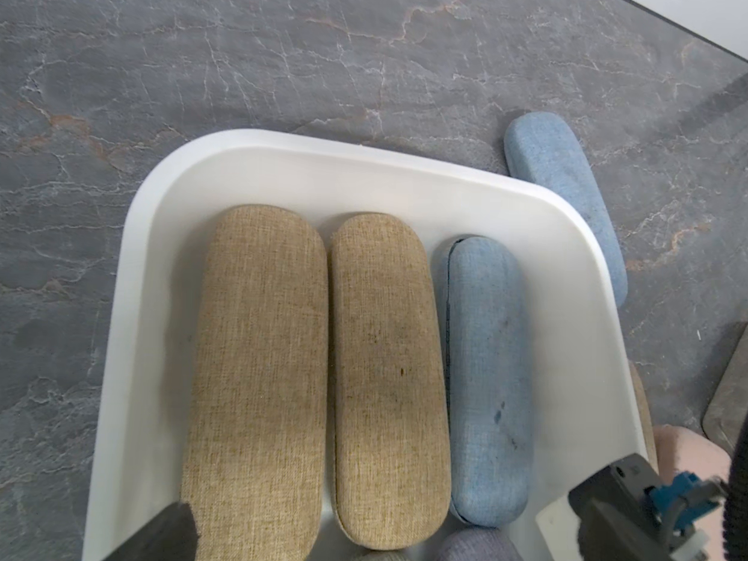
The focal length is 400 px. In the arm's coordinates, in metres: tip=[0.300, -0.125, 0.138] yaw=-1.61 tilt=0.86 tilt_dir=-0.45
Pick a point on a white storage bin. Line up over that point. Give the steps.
White storage bin: at (121, 324)
Where the gripper would land: (301, 473)
Error right in the image ≈ -0.071 m
Error up in the image ≈ 0.049 m
Image right, in the arm's axes = (cos(yaw), sin(yaw)) = (cos(-1.61), sin(-1.61)) = (-0.039, -0.999)
Image up, in the arm's axes = (-sin(yaw), cos(yaw)) = (0.999, -0.039)
Move = error right × image right + error up × image up = -0.071 × (-0.039, -0.999) + 0.049 × (0.999, -0.039) = (0.052, 0.069) m
Goal = tip + move = (0.300, -0.125) + (0.052, 0.069) = (0.352, -0.056) m
Length of the move = √(0.052² + 0.069²) = 0.086 m
Already lined up (within 0.02 m)? 0.086 ≥ 0.02, so no
